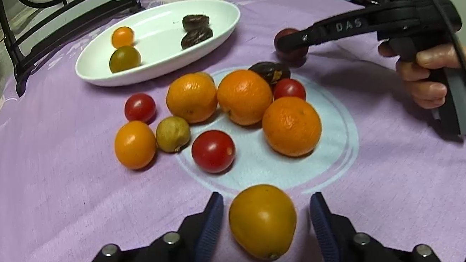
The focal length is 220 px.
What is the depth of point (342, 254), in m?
0.071
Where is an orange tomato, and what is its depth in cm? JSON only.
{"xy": [135, 145], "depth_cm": 13.7}
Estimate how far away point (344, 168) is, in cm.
15.8
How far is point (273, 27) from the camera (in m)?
0.318
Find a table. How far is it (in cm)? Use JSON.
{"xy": [390, 181], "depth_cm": 14.9}
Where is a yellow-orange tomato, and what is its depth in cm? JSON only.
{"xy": [262, 222], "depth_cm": 10.2}
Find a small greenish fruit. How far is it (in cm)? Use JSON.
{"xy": [172, 133], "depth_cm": 15.2}
